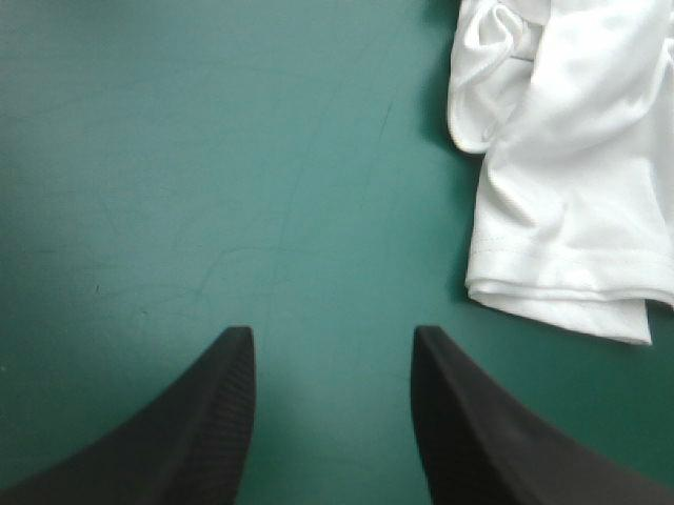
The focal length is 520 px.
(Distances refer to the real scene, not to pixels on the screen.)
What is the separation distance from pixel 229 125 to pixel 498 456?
0.656ft

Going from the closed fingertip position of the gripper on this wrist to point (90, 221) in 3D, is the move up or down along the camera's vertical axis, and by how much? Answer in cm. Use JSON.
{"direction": "up", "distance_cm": 3.4}

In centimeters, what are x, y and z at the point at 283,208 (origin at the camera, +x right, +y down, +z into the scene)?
(-2.2, -0.8, 23.6)

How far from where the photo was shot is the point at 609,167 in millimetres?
263

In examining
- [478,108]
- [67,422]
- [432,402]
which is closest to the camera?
[432,402]

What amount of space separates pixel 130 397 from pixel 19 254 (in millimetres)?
69

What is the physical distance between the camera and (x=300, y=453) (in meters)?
0.21

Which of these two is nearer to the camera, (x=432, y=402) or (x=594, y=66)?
(x=432, y=402)

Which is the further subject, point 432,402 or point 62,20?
point 62,20

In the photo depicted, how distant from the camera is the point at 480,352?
0.787ft

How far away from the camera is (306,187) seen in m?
0.24

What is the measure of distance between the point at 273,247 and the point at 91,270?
0.240ft

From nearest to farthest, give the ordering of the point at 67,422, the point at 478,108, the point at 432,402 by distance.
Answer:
the point at 432,402 < the point at 67,422 < the point at 478,108

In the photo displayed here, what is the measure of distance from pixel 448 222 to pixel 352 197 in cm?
4.9

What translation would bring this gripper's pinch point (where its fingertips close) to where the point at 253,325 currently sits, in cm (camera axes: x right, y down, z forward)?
(-3.5, 1.0, 9.7)

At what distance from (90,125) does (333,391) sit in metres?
0.15

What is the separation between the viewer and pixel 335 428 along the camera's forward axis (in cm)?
21.3

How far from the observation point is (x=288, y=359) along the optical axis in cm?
21.7

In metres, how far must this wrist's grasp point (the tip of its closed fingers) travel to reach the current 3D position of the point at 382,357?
0.11

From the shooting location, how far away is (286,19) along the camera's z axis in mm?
265

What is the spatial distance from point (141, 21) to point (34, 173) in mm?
86

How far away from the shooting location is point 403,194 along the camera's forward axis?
0.833 ft

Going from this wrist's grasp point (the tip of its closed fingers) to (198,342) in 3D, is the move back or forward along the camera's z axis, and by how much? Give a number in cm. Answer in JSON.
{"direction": "forward", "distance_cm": 9.0}

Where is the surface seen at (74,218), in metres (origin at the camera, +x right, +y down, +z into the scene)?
(-0.103, -0.003, 0.210)

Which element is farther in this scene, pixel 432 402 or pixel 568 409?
pixel 568 409

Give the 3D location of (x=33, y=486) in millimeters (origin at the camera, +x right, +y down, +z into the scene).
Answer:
(-35, 30, 61)

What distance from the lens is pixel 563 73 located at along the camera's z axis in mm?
236
